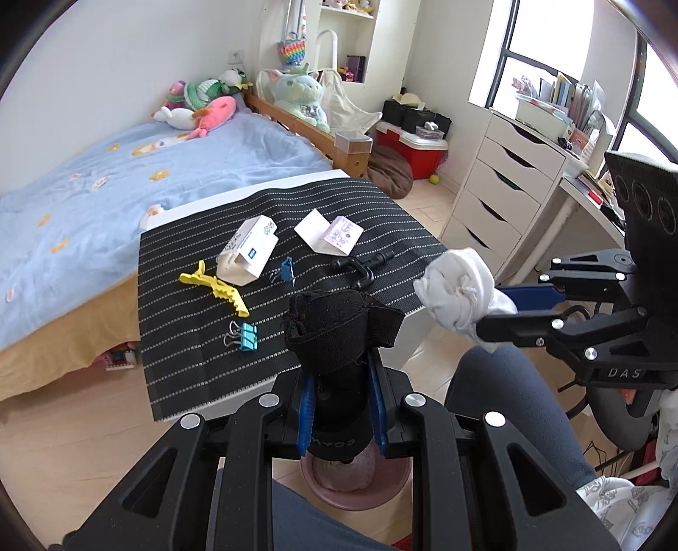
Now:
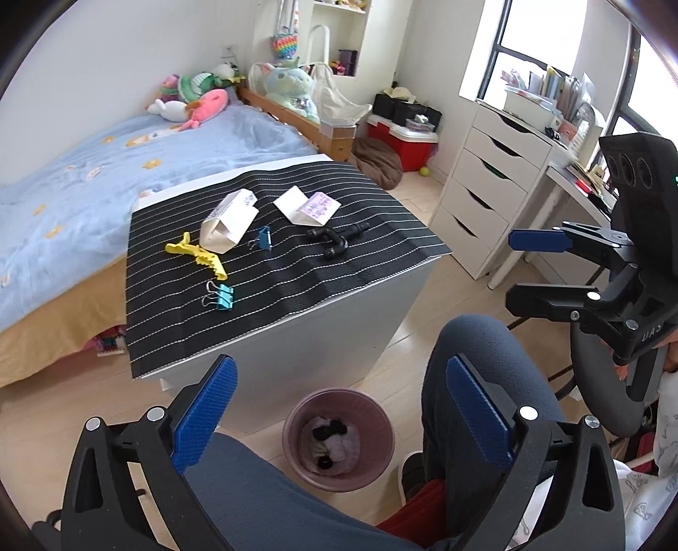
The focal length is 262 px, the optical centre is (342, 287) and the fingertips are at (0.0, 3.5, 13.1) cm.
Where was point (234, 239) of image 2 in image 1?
[254, 272]
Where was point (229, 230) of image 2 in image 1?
[248, 263]
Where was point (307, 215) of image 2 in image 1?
[330, 244]
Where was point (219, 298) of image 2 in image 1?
[243, 339]
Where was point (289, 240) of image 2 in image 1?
[312, 271]
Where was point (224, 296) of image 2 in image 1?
[248, 336]
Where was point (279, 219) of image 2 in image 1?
[300, 247]
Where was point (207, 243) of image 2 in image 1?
[225, 274]
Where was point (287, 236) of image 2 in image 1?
[310, 266]
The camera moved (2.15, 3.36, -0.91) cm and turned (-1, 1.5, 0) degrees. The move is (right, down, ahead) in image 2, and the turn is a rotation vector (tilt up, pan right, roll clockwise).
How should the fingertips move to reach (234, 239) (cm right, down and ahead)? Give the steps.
In image 1: (254, 272)
Lens distortion: too large to triangulate
Depth by eye ≈ 27.1 cm
Right of the camera ≈ -12.0 cm
Down from the camera ≈ -5.3 cm
Offset = (right, down, depth) − fingertips = (-12.0, -5.3, 27.1) − (0.0, 3.5, 13.1) = (-12.0, -8.8, 14.0) cm
Between the fingers? no
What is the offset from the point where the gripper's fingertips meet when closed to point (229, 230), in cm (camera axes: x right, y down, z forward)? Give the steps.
In image 1: (248, 263)
Lens distortion: too large to triangulate
Depth by eye ≈ 25.9 cm
Right of the camera ≈ -12.2 cm
Down from the camera ≈ -6.1 cm
Offset = (right, down, depth) − fingertips = (-12.2, -6.1, 25.9) − (0.0, 3.5, 13.1) = (-12.2, -9.6, 12.8) cm
Between the fingers? no
